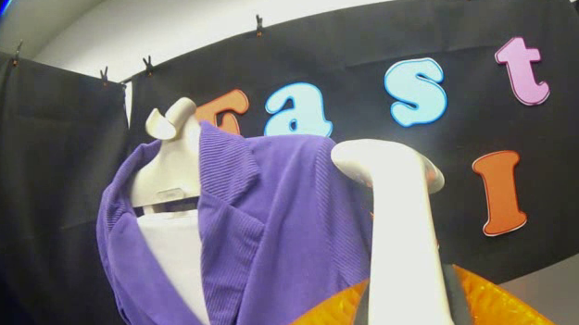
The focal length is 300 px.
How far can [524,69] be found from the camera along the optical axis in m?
0.799

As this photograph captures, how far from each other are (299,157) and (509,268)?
0.970 meters

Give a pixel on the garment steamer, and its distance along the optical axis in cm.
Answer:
[405, 254], 10.9 cm

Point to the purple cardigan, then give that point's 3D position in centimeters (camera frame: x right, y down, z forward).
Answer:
(275, 235), at (-1.8, 8.5, 30.9)

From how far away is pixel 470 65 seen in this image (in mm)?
865

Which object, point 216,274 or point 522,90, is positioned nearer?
point 216,274

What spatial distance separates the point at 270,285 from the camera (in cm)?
30.3

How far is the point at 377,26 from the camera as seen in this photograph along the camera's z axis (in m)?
0.980

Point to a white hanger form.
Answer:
(169, 166)

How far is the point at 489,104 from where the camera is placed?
2.764ft

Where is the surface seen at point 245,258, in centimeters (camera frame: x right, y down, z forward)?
(-5.4, 11.6, 31.5)

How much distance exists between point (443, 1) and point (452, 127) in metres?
0.606

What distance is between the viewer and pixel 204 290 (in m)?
0.318

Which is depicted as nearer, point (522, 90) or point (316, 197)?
point (316, 197)

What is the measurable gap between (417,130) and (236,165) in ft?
2.448

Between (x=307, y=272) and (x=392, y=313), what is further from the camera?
(x=307, y=272)

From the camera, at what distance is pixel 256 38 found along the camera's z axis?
1127 mm

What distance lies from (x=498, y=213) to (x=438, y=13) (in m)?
0.891

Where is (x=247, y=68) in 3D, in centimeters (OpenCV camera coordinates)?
(-18.1, -39.2, 110.9)

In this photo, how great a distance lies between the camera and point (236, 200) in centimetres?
33.0
